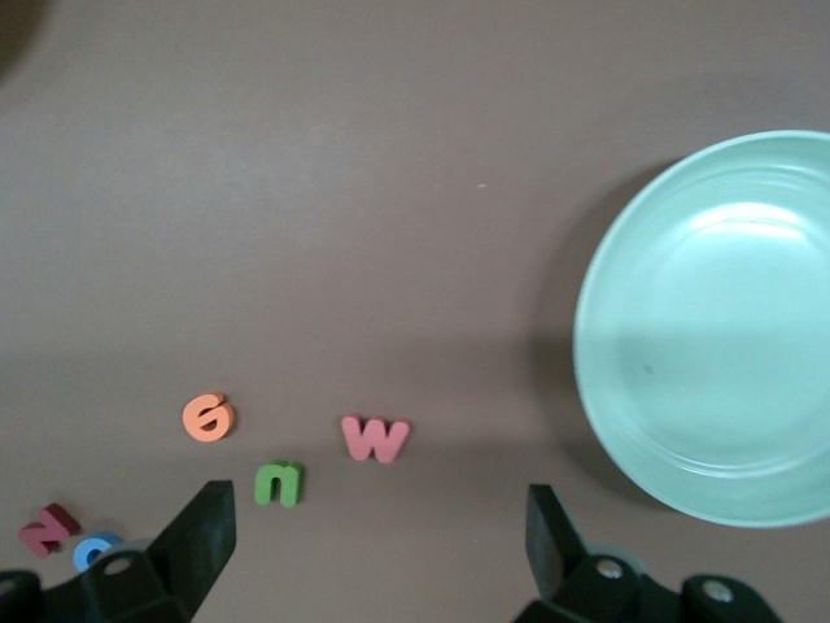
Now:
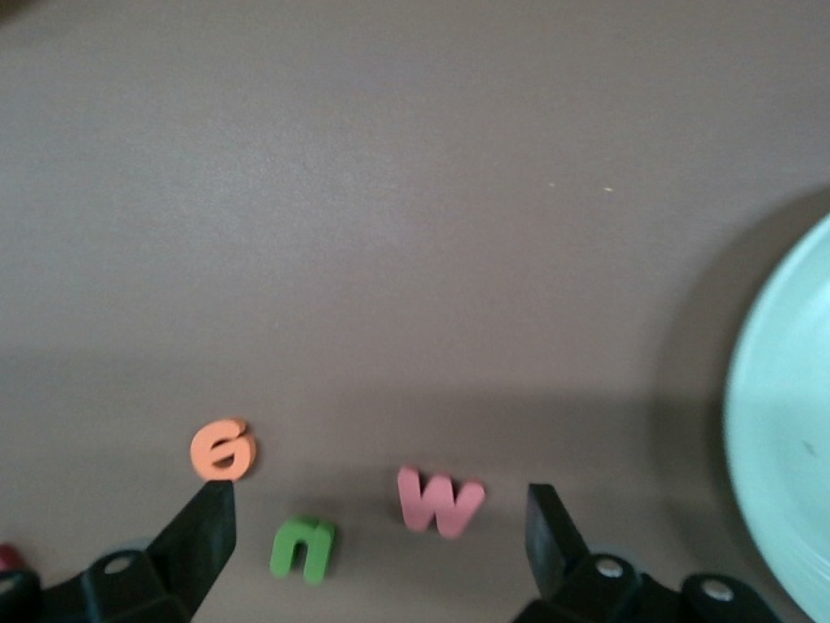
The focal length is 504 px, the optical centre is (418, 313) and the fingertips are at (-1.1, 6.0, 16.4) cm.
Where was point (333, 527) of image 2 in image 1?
[299, 464]
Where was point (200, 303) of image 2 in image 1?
[177, 304]
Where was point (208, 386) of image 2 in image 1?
[190, 369]
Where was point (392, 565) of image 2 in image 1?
[345, 487]
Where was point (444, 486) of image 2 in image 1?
[378, 426]
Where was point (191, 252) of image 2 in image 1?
[166, 263]
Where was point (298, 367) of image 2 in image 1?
[258, 348]
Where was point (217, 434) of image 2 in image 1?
[201, 405]
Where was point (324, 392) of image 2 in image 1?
[280, 365]
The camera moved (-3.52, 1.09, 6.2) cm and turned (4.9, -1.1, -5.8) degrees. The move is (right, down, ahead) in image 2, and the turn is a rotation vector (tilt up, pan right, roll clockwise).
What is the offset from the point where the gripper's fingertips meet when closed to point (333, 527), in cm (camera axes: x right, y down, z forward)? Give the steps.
Same point in image 1: (299, 464)
Lens distortion: small
Corrected for the turn = (299, 464) rotated by (-4.9, 1.1, 5.8) degrees = (289, 499)
Disparity in x = 289 - 333 = -44 px
Pixels from centre = 289 - 418 = -129 px
Depth = (focal length · move right - pixels from centre · move ahead) / disparity = (504 · (-3.52) - (-129) · 6.2) / (-44) = (-1774.08 - (-799.8)) / (-44) = -974.28 / (-44) = 22.1 cm
Right of the camera = (x - centre x) · depth / focal length = (333 - 418) · 22.1 / 504 = -3.7 cm
Down from the camera = (y - centre y) · depth / focal length = (527 - 313) · 22.1 / 504 = 9.4 cm
From the fingertips = (right, down, depth) - fingertips = (-3.7, 9.4, 22.1) - (-1.1, 6.0, 16.4) = (-2.6, 3.4, 5.7) cm
Between the fingers? no
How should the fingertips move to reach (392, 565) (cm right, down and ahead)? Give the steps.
Same point in image 1: (345, 487)
Lens distortion: small
Corrected for the turn = (345, 487) rotated by (-4.9, 1.1, 5.8) degrees = (333, 528)
Disparity in x = 333 - 392 = -59 px
Pixels from centre = 333 - 418 = -85 px
Depth = (focal length · move right - pixels from centre · move ahead) / disparity = (504 · (-3.52) - (-85) · 6.2) / (-59) = (-1774.08 - (-527)) / (-59) = -1247.08 / (-59) = 21.1 cm
Right of the camera = (x - centre x) · depth / focal length = (392 - 418) · 21.1 / 504 = -1.1 cm
Down from the camera = (y - centre y) · depth / focal length = (565 - 313) · 21.1 / 504 = 10.6 cm
From the fingertips = (right, down, depth) - fingertips = (-1.1, 10.6, 21.1) - (-1.1, 6.0, 16.4) = (0.0, 4.6, 4.7) cm
Between the fingers? no
